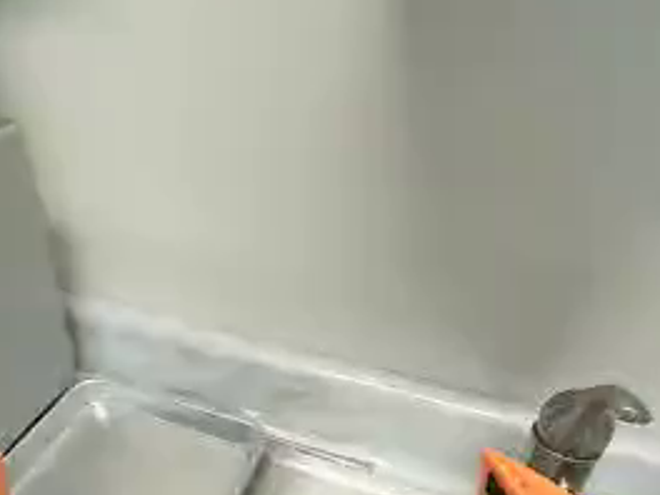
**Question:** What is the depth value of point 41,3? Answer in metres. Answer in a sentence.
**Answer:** The range from the camera to point 41,3 is 0.517 m.

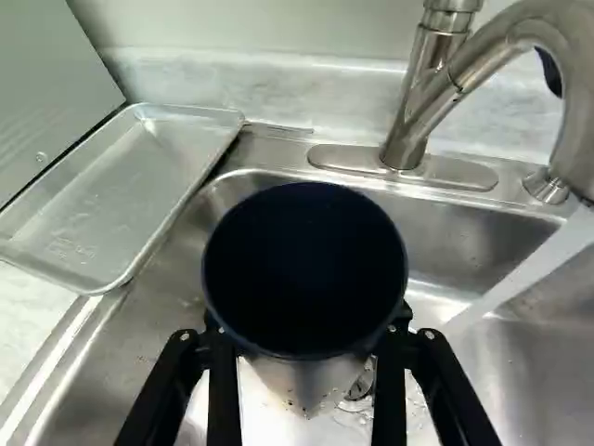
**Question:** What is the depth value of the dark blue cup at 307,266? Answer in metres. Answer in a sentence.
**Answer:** The range from the camera to the dark blue cup at 307,266 is 0.159 m.

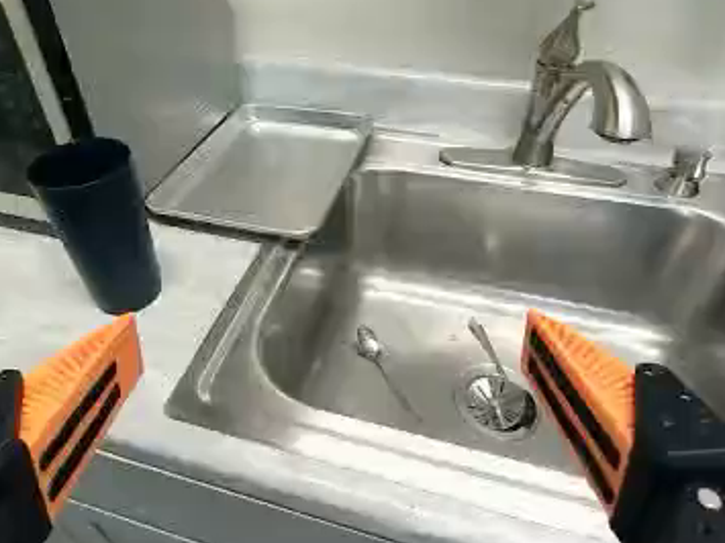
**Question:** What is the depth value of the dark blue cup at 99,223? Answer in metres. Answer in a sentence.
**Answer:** The range from the camera to the dark blue cup at 99,223 is 0.417 m.

